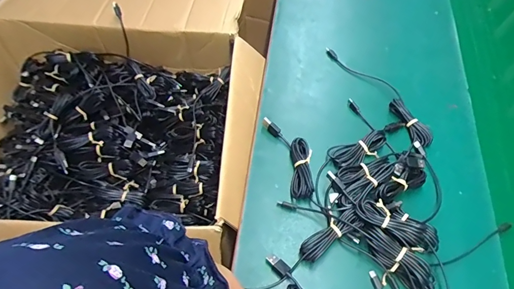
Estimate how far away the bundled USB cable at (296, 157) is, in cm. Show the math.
Endpoints: (266, 117), (297, 200)
Physical size ≈ 12.7 cm
Apparent size = √((297 - 266)² + (200 - 117)²) = 89 px
Focal length ≈ 360 px
Depth = focal length · physical size / apparent size = 360 · 12.7 / 89 = 51.4 cm
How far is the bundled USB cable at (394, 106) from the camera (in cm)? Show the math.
Endpoints: (328, 48), (426, 148)
Physical size ≈ 22.9 cm
Apparent size = √((426 - 328)² + (148 - 48)²) = 140 px
Depth = focal length · physical size / apparent size = 360 · 22.9 / 140 = 58.9 cm
